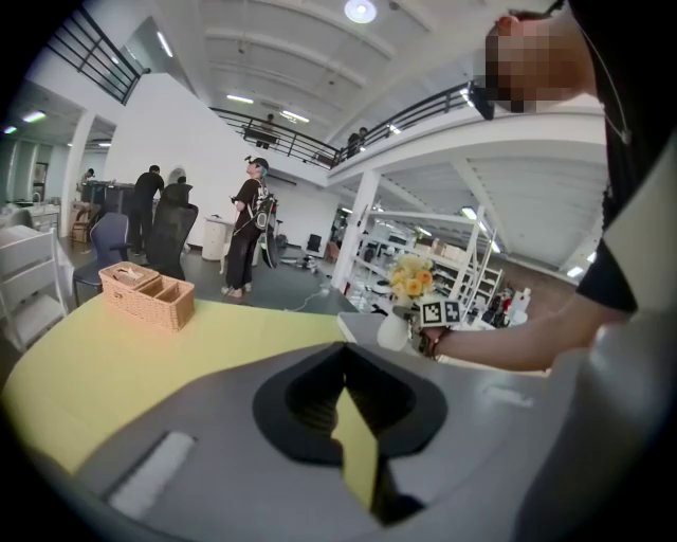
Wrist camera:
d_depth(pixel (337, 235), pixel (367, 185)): 3.66 meters
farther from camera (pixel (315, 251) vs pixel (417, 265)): pixel (315, 251)
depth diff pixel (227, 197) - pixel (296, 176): -1.68 meters
